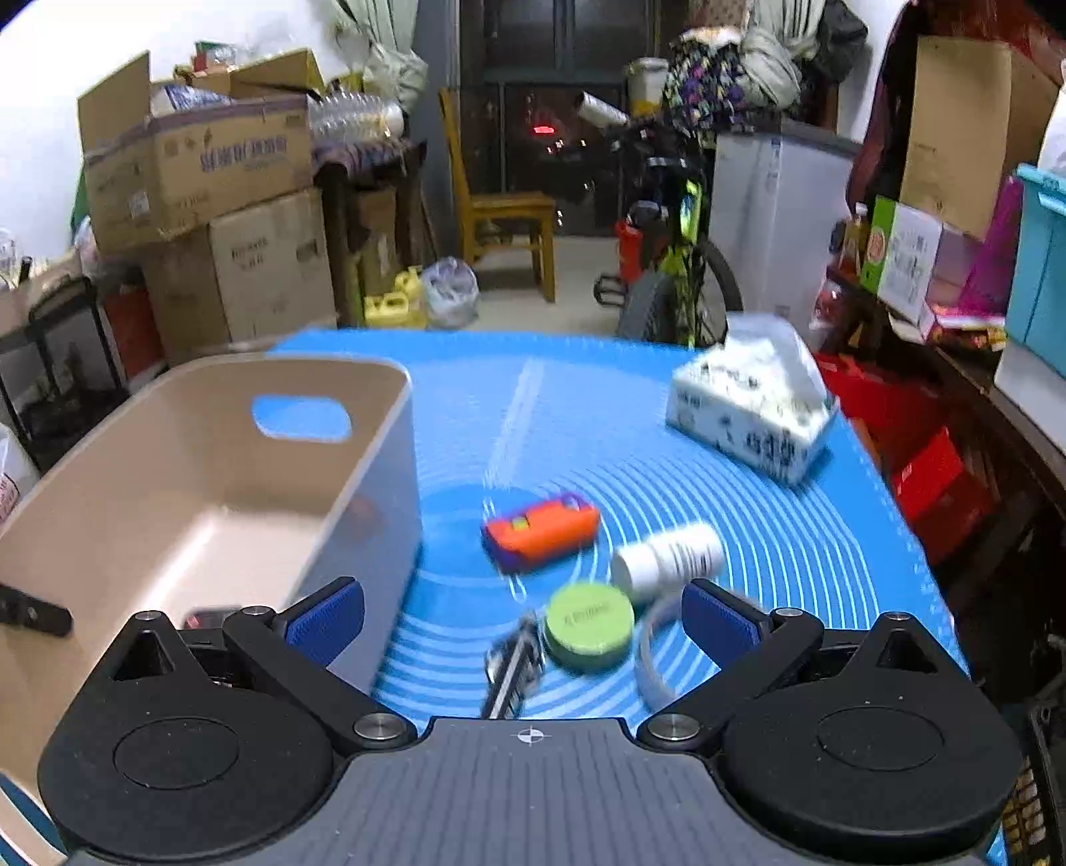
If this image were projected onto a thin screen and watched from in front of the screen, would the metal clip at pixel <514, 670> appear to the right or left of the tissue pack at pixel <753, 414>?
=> left
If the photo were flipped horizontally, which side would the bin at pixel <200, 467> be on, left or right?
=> right
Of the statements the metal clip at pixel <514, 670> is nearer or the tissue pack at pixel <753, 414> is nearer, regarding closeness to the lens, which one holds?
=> the metal clip is nearer
